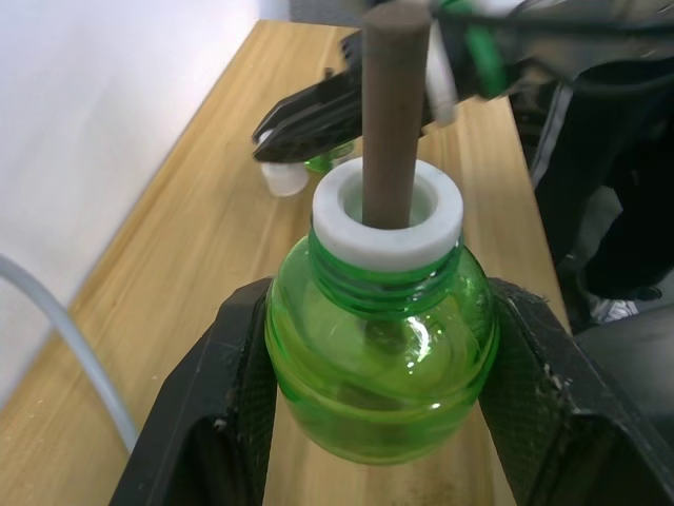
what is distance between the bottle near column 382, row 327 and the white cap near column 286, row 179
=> approx. 214 mm
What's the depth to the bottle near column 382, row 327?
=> approx. 66 mm
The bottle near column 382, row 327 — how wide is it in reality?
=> approx. 41 mm
